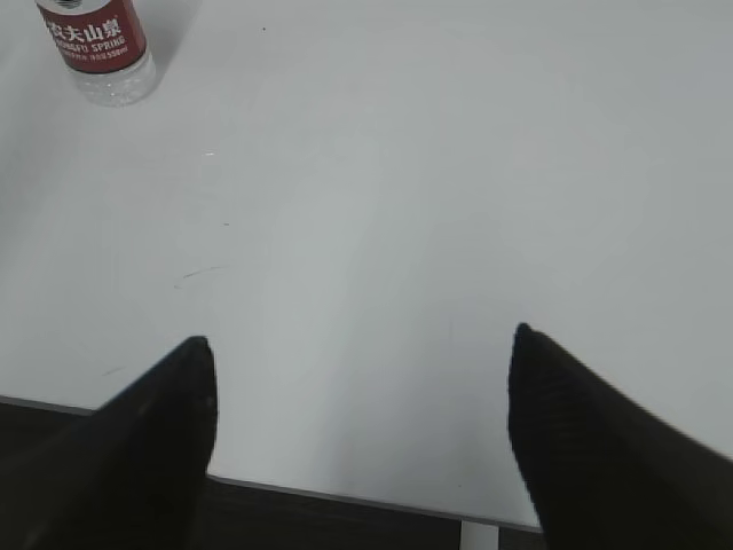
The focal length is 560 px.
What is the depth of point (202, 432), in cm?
10.9
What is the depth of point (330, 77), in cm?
47.8
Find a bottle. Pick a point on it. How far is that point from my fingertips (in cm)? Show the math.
Where the fingertips would meet: pixel (363, 372), depth ≈ 12.1 cm
Bottle: pixel (97, 34), depth ≈ 39.5 cm
Ahead = object depth - fingertip depth = 39.5 - 12.1 = 27.4 cm
Right of the fingertips ≈ -18.8 cm
Down from the fingertips ≈ -17.8 cm
Straight-line distance = sqrt(ahead^2 + right^2 + down^2) = sqrt(27.4^2 + (-18.8)^2 + (-17.8)^2) = 37.7 cm
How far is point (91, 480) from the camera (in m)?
0.070
